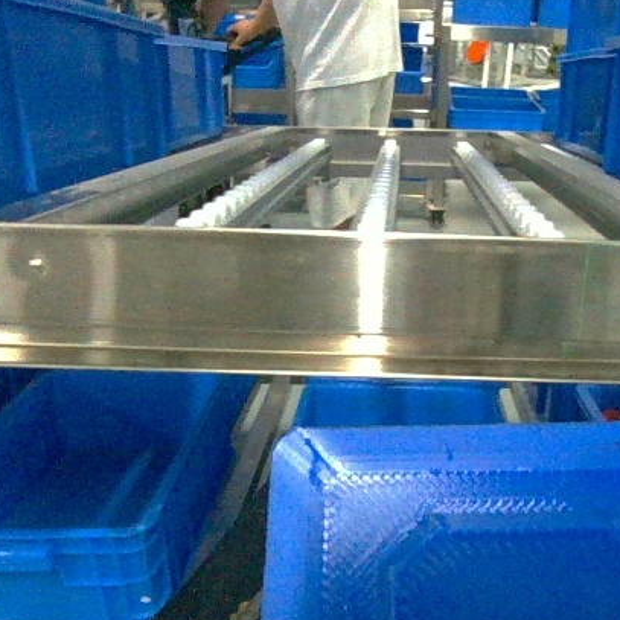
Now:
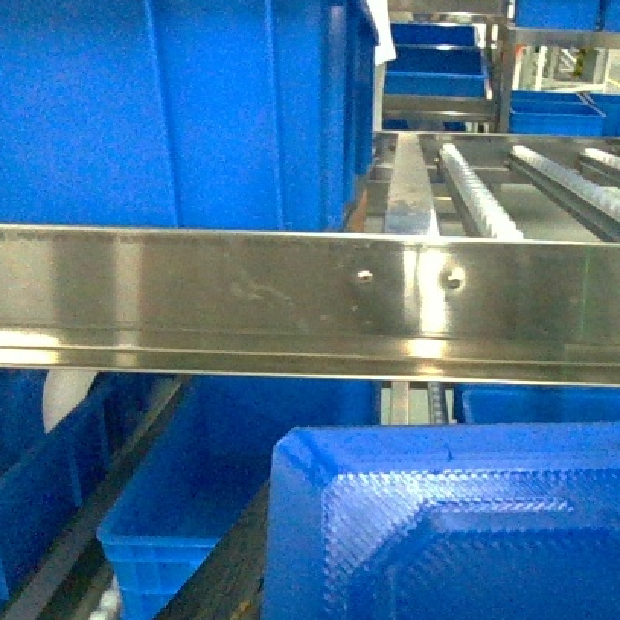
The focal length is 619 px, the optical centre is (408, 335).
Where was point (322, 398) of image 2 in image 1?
[172, 391]
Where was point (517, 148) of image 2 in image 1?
[387, 141]
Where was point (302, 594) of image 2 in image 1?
on the gripper
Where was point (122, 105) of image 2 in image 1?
out of view
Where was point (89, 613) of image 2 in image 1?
out of view
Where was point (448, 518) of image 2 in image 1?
moved
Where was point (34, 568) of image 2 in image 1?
out of view
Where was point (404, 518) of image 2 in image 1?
moved
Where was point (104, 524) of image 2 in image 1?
out of view
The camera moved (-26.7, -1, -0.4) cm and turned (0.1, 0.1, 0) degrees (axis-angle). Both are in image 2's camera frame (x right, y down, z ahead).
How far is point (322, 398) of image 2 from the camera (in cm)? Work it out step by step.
Match in image 1: (172, 391)
Lens distortion: small
With the camera's turn undone = (172, 391) rotated by (-0.1, -0.1, 0) degrees = (171, 392)
Disparity in x = 171 - 322 = -151 px
Pixels from centre = 171 - 408 = -237 px
Depth = (focal length × move right - pixels from centre × move ahead) / disparity = (619 × (-26.7) - (-237) × (-0.4)) / (-151) = (-16527.3 - 94.8) / (-151) = -16622.1 / (-151) = 110.1 cm
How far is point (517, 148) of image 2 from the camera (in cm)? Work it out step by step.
Match in image 1: (387, 141)
Lens distortion: small
With the camera's turn undone = (387, 141) rotated by (-0.1, -0.1, 0) degrees = (386, 142)
Disparity in x = 386 - 517 = -131 px
Pixels from centre = 386 - 408 = -22 px
Depth = (focal length × move right - pixels from centre × move ahead) / disparity = (619 × (-26.7) - (-22) × (-0.4)) / (-131) = (-16527.3 - 8.8) / (-131) = -16536.1 / (-131) = 126.2 cm
